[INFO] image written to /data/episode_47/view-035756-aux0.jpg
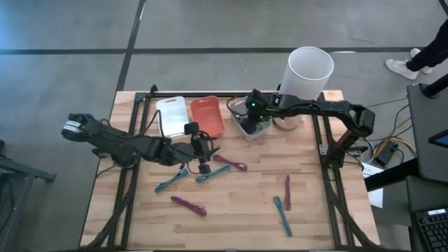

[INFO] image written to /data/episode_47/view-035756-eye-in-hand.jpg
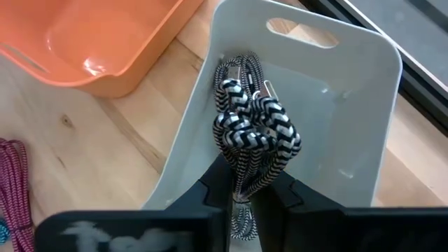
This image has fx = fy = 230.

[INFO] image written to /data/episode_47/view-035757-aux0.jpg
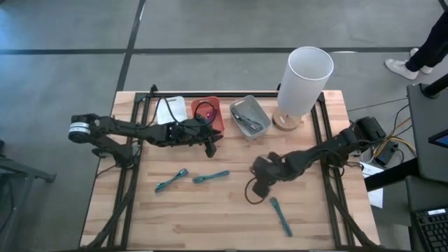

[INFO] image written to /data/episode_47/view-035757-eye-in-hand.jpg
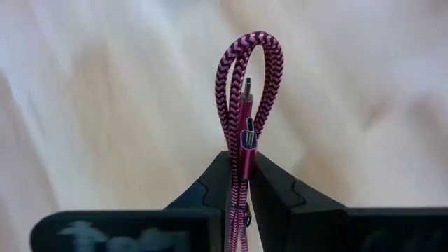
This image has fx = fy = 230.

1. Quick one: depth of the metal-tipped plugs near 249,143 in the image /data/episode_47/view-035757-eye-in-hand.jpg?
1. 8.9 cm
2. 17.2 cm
1
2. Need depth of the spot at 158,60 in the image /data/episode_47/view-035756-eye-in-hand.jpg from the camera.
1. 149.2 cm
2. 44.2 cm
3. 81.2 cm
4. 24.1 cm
4
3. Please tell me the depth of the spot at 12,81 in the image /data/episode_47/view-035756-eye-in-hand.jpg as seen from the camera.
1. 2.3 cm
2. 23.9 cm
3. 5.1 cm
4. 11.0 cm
2
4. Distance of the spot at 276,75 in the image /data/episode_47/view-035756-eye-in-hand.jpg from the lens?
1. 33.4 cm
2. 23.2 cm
2
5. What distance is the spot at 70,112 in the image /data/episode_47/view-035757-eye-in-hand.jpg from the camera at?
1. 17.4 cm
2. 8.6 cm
1
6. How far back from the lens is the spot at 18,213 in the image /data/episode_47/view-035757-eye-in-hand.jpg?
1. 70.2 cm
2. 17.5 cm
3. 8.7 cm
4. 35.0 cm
2
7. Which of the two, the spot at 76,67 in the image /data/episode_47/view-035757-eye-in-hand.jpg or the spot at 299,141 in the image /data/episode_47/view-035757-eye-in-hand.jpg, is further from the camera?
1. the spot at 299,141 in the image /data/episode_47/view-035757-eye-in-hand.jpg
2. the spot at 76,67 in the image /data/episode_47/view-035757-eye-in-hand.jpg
2
